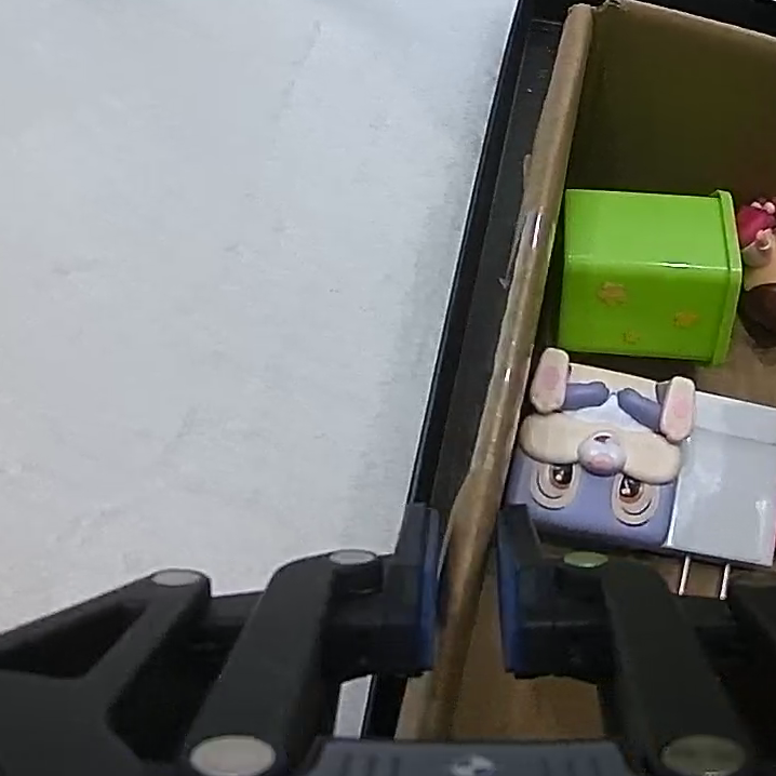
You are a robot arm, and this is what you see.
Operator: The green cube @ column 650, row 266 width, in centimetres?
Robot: 5 cm
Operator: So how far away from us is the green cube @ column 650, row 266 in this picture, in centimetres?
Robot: 21 cm
